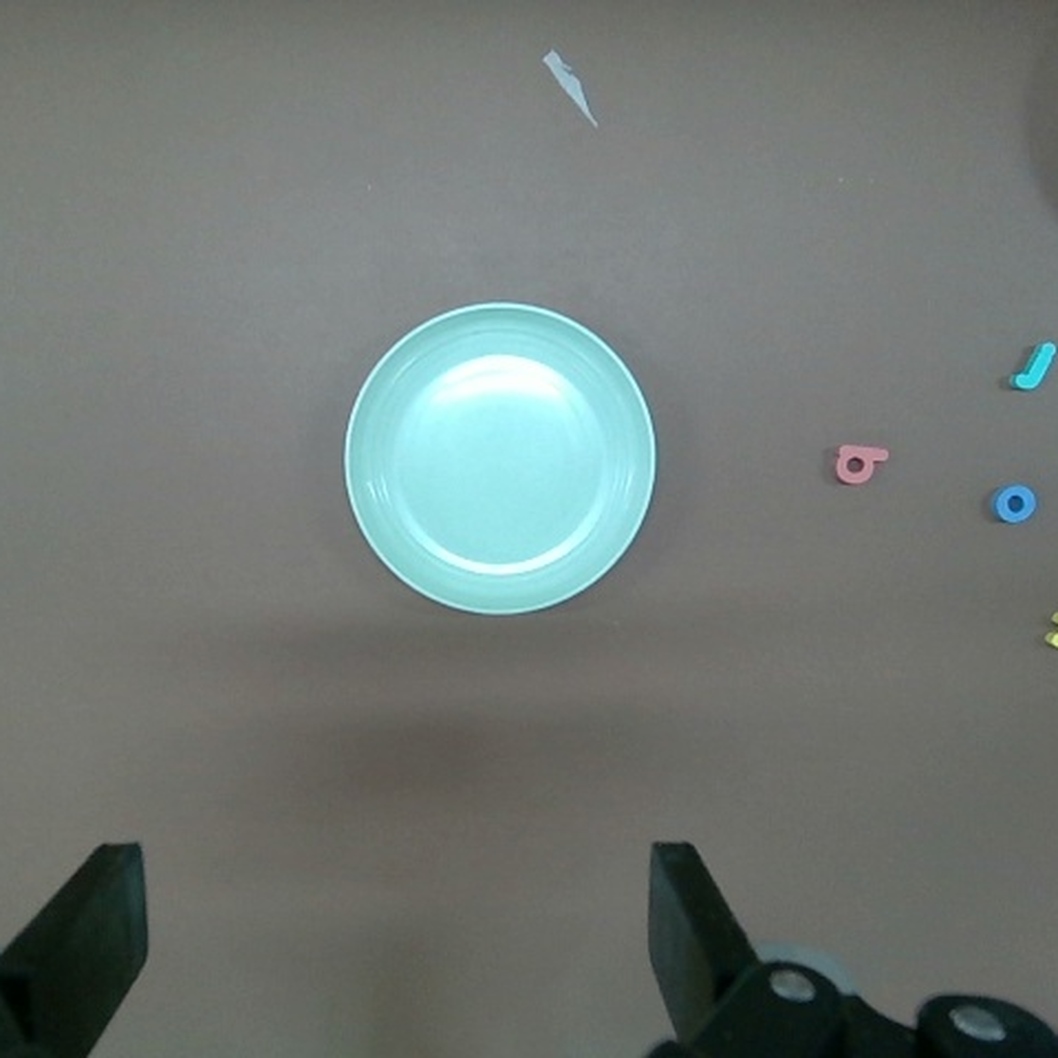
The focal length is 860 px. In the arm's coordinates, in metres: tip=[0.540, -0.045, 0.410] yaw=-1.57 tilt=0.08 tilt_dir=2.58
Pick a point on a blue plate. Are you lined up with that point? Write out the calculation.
Blue plate: at (499, 446)
Spot straight below the gripper: (464, 536)
Gap right in the image ≈ 0.024 m
Gap up in the image ≈ 0.059 m
Image right, in the arm's axes = (cos(yaw), sin(yaw)) = (cos(-1.57), sin(-1.57)) = (0.001, -1.000)
Image up, in the arm's axes = (-sin(yaw), cos(yaw)) = (1.000, 0.001)
Move = gap right * image right + gap up * image up = 0.024 * (0.001, -1.000) + 0.059 * (1.000, 0.001) = (0.059, -0.024) m
Target = tip + move = (0.540, -0.045) + (0.059, -0.024) = (0.599, -0.069) m
Length of the move = sqrt(0.059^2 + (-0.024)^2) = 0.064 m
Lined up (within 0.02 m)? 0.064 >= 0.02, so no
